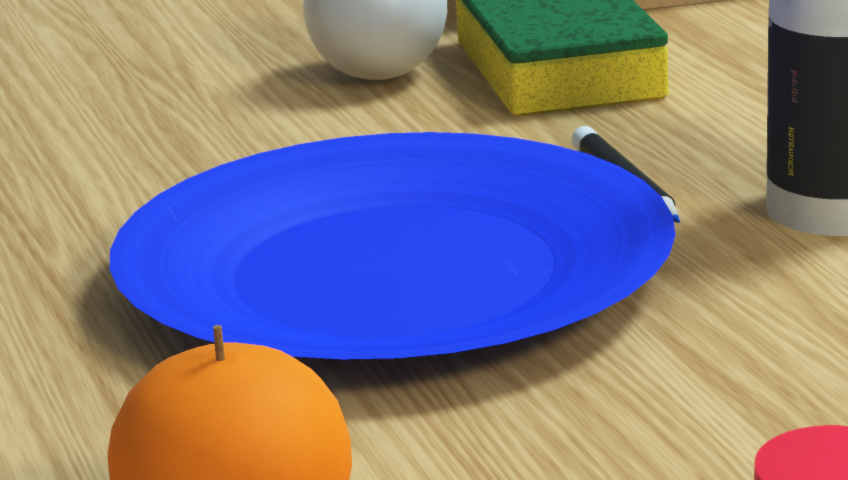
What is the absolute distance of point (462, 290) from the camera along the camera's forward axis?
807 mm

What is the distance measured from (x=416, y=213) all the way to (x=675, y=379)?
169 mm

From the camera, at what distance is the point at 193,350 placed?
63.8cm

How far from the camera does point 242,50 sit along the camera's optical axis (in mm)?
1087

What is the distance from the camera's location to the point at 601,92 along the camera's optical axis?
983 mm

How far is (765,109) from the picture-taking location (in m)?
0.97

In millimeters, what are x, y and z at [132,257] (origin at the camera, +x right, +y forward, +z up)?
(-107, 818, -6)

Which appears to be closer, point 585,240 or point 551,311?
point 551,311

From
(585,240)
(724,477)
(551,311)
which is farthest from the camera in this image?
(585,240)

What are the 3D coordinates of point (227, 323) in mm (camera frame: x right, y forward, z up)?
(-68, 772, -29)

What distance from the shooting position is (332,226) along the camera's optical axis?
868 mm

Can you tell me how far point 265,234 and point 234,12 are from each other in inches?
12.08

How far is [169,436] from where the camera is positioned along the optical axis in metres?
0.61

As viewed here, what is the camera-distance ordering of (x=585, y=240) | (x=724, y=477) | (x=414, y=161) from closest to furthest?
(x=724, y=477) → (x=585, y=240) → (x=414, y=161)

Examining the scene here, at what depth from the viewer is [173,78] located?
41.46 inches

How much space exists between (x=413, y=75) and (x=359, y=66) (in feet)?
0.12

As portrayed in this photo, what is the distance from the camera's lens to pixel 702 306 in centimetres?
79.4

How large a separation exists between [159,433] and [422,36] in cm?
42.8

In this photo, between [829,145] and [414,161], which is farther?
[414,161]

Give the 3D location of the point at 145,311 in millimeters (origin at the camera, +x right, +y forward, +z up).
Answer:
(-97, 770, -25)

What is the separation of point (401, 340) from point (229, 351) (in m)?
0.14

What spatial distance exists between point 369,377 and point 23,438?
118 mm

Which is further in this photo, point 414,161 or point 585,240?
point 414,161
